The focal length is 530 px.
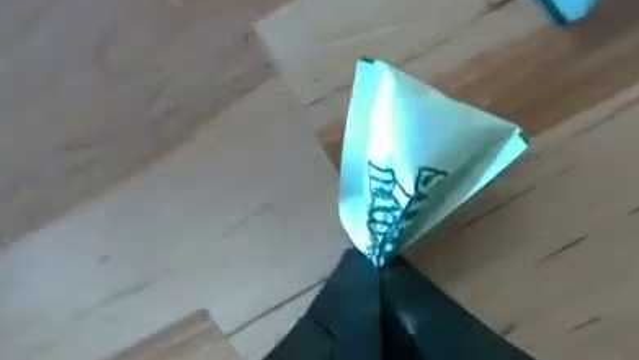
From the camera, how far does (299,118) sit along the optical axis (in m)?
0.098

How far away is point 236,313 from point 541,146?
0.068 m

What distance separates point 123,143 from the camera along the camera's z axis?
101 mm

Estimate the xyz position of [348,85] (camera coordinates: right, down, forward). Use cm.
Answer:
(0.5, -1.7, 9.5)

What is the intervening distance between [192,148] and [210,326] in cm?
3.8

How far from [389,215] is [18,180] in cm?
7.3

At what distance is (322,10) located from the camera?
3.62 inches

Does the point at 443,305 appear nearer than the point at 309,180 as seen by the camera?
Yes

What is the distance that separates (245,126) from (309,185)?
16 millimetres

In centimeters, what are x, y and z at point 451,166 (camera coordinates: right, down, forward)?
(2.3, -0.2, 9.3)

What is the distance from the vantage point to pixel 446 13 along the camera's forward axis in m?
0.091

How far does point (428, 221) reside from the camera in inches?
3.82

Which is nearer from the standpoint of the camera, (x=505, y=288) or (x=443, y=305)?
(x=443, y=305)

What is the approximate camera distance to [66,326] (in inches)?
4.48

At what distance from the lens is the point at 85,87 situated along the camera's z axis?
0.324 feet

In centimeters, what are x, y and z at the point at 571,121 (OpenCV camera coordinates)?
(4.5, -1.0, 9.4)

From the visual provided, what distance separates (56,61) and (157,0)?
0.074 ft

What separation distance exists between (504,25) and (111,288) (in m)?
0.092

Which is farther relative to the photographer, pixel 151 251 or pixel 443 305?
pixel 151 251

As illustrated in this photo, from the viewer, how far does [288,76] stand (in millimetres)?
96

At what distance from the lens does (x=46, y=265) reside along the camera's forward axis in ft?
0.361
